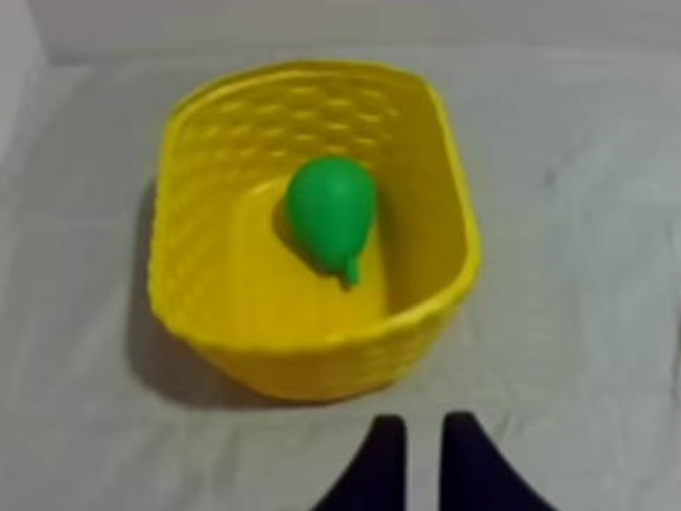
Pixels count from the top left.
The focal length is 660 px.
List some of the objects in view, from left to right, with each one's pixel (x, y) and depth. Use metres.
1. yellow plastic basket: [226, 277]; 0.477 m
2. green toy pear: [329, 203]; 0.463 m

